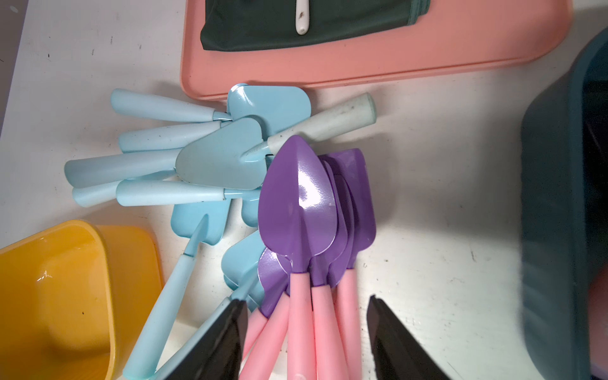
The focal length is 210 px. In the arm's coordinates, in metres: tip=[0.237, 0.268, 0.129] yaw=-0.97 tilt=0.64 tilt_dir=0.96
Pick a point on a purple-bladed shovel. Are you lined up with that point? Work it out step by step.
Purple-bladed shovel: pixel (296, 214)
Going straight down, the gripper lands at: (334, 263)
Gap right in the picture ≈ -0.033 m
Gap up in the picture ≈ 0.040 m
Picture right, in the arm's axes = (cos(yaw), sin(yaw)) = (cos(-0.97), sin(-0.97)) = (0.565, -0.825)
Picture up, in the arm's axes = (-sin(yaw), cos(yaw)) = (0.825, 0.565)
Move = gap right · picture right + gap up · picture up = -0.033 · (0.565, -0.825) + 0.040 · (0.825, 0.565) = (0.014, 0.050) m
Goal = tip + move = (0.237, 0.268) + (0.014, 0.050) = (0.251, 0.318) m
Distance to move = √(0.014² + 0.050²) = 0.052 m
Lined up (within 0.02 m)? 0.052 ≥ 0.02, so no
